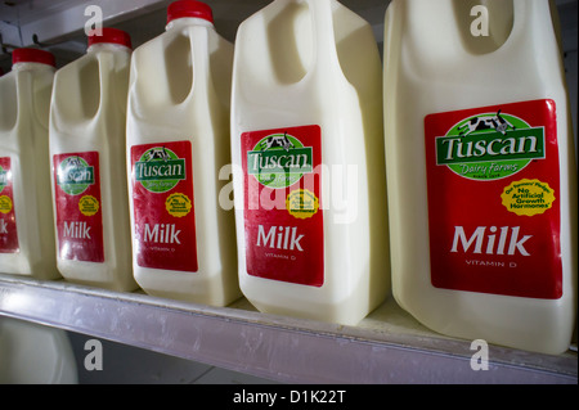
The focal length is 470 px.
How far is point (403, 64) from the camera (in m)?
0.301
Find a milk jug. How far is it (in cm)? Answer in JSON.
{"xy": [91, 163], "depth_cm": 41.7}
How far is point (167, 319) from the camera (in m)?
0.347
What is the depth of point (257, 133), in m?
0.336
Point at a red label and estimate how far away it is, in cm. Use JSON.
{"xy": [494, 201], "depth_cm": 28.1}
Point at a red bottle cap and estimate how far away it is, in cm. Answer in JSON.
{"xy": [111, 37], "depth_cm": 43.1}
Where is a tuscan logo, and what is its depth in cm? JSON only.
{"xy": [489, 147], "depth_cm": 28.0}
